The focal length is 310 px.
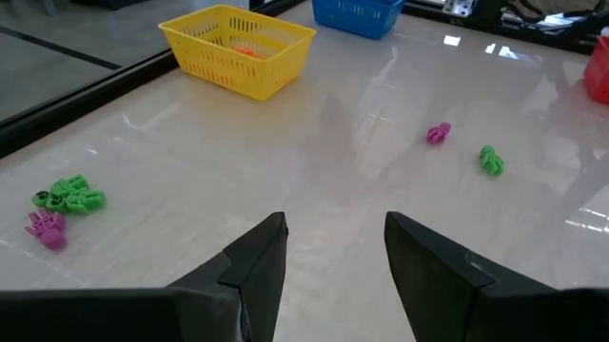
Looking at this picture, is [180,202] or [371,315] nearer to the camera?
[371,315]

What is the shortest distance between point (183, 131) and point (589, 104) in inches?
21.86

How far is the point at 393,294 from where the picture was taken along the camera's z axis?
0.709ft

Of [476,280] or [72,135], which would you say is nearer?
[476,280]

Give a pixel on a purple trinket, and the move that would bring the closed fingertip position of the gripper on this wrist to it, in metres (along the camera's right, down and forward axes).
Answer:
(438,133), offset (0.135, -0.064, 0.232)

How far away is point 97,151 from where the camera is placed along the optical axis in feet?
0.953

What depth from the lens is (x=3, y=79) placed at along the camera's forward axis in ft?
5.741

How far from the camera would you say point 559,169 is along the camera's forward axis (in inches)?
13.04

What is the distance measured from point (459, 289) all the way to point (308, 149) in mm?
262

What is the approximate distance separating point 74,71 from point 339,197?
2.309m

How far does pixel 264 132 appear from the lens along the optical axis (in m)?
0.331

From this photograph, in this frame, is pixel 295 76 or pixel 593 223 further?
pixel 295 76

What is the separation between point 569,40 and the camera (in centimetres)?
58.4

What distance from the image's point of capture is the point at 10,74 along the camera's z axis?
1802 mm

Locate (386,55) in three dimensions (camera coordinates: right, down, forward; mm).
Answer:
(132, -196, 509)

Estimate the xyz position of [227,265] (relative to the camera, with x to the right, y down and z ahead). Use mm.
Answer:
(-18, 20, 68)

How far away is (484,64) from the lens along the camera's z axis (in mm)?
527

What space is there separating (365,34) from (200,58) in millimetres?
316
